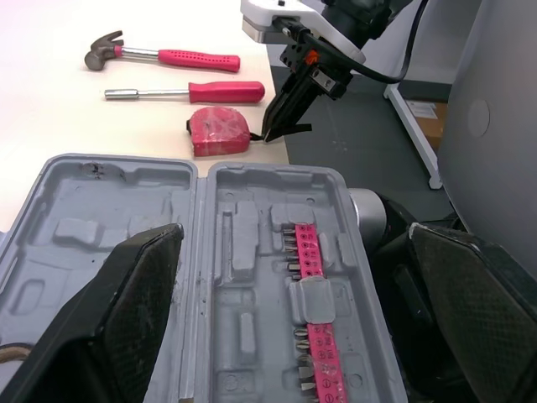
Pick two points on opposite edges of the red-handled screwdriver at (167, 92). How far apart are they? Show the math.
Physical span ≈ 17.6 cm
Endpoints: (105, 92), (263, 92)
Span in the image = 263 - 105 = 158 px
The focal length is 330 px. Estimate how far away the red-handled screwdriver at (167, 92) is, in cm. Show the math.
Distance from the camera = focal length * physical span / span in the image = 330 * 17.6 / 158 = 36.8 cm
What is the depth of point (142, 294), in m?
0.07
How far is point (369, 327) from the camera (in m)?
0.22
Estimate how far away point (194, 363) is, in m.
0.18
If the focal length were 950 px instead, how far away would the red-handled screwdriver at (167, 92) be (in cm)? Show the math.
Distance from the camera = focal length * physical span / span in the image = 950 * 17.6 / 158 = 105.8 cm
